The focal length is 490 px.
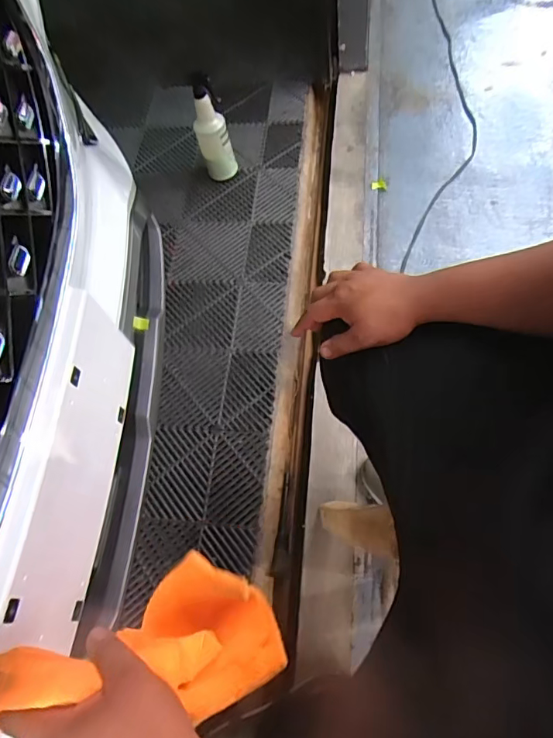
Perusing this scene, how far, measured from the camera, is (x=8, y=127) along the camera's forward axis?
0.46 m

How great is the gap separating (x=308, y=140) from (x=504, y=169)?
2.003 ft

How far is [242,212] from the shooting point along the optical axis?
137.5 centimetres

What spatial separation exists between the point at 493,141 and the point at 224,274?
3.322 ft

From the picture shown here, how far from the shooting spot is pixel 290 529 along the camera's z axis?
993 mm

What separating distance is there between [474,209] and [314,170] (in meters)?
0.49

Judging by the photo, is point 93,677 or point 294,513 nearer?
point 93,677

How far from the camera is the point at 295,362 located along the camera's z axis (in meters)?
1.17

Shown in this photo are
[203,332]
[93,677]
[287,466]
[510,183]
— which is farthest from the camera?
[510,183]

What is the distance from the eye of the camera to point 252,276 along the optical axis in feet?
4.16

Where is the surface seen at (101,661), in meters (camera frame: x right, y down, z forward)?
(-0.135, 0.226, 0.374)

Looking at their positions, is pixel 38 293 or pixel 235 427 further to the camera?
pixel 235 427

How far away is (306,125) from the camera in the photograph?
1588 millimetres

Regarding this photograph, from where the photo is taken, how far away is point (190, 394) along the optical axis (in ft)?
3.70

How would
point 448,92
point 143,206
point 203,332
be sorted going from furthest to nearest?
point 448,92 → point 203,332 → point 143,206

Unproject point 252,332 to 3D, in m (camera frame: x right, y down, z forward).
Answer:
(-0.058, -0.089, 1.190)

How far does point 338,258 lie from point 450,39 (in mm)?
1451

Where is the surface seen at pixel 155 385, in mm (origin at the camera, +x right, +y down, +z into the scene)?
(-192, 27, 775)

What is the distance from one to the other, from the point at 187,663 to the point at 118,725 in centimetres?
7.9

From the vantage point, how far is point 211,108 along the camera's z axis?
4.062 feet

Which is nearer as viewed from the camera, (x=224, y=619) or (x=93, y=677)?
(x=93, y=677)

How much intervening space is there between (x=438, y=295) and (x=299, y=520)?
2.130ft

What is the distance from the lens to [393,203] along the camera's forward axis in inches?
55.54
